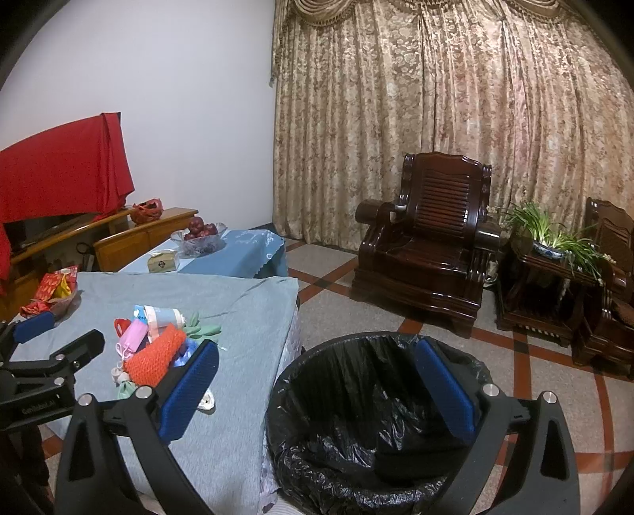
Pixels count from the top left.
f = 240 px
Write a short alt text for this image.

Black grippers with blue pads reach into a living room with carved wooden chairs and patterned curtains.

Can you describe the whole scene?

A room with a white wall and long patterned curtains has dark wooden armchairs and a small side table holding a green plant on a tiled floor. On the left, a table with a pale blue cover holds a colourful pile of small items, and a red cloth is draped over something behind it. Black gripper jaws with blue pads reach in from the bottom of the view.

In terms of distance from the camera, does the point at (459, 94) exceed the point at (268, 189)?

No

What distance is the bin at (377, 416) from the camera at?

About 0.4 metres

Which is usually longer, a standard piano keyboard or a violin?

A piano keyboard

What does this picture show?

It shows robot grippers with blue pads in a living room, near a covered table with a pile of small items and a bin lined with a black bag.

